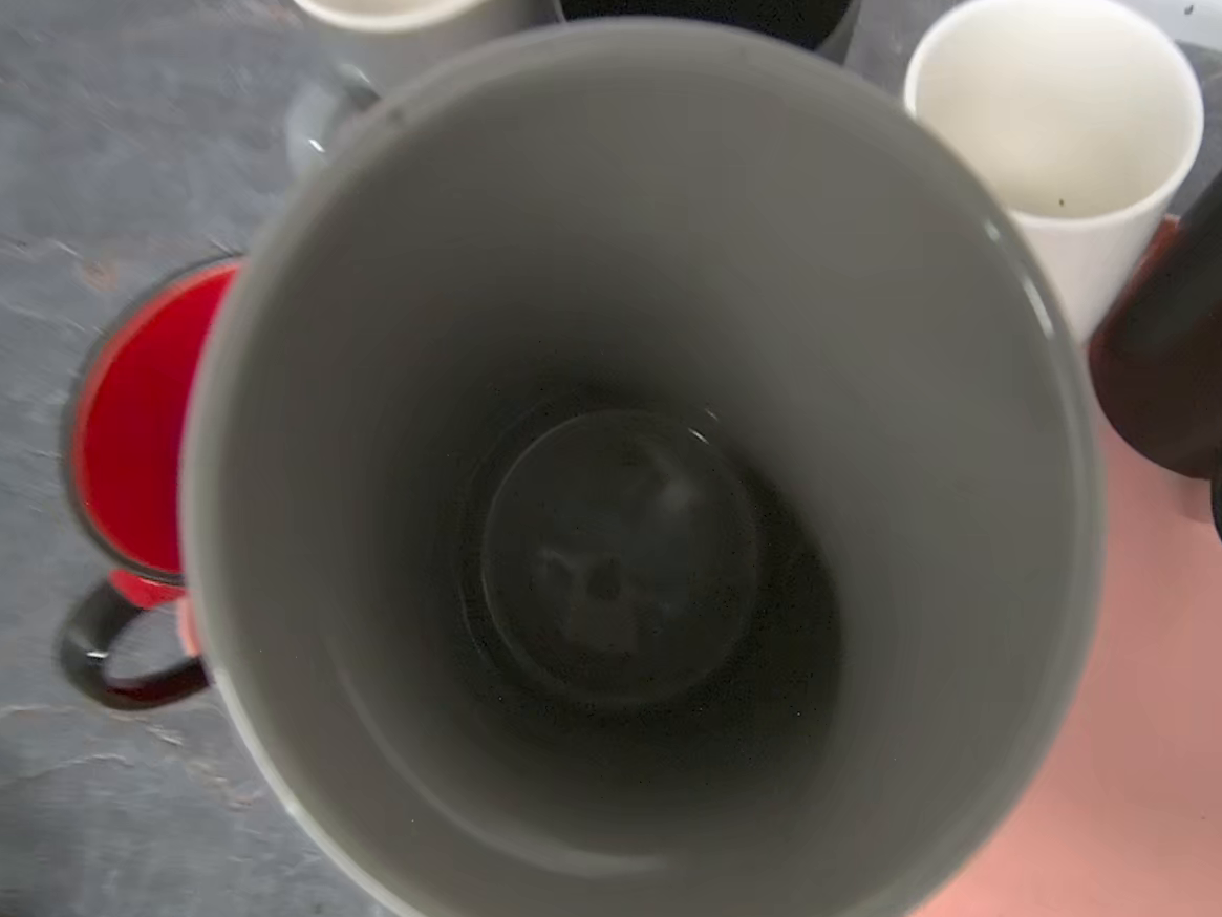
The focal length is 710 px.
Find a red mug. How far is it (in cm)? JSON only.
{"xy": [126, 408], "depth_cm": 19.5}
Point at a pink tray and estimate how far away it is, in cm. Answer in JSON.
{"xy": [1148, 911], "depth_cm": 21.7}
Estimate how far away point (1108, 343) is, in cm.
25.7
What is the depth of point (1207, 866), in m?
0.220
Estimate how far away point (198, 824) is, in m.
0.241
